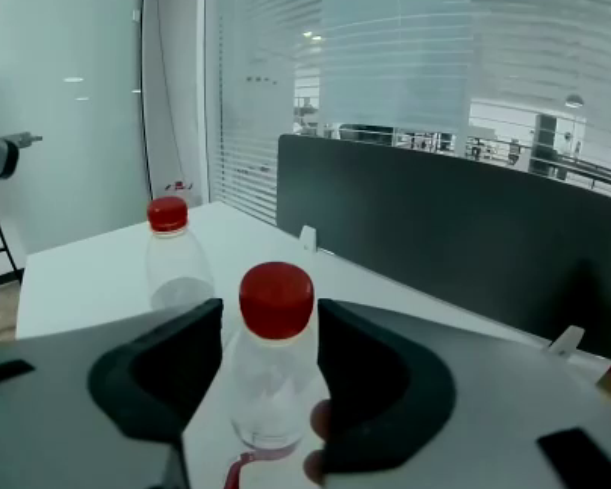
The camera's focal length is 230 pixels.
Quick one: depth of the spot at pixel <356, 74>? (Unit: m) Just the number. 0.39
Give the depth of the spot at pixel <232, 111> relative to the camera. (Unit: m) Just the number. 0.60
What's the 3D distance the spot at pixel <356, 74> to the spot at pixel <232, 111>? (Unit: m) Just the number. 0.41
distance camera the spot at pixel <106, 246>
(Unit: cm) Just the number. 44
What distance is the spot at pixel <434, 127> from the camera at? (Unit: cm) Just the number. 36
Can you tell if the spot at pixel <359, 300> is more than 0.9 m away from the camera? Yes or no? no
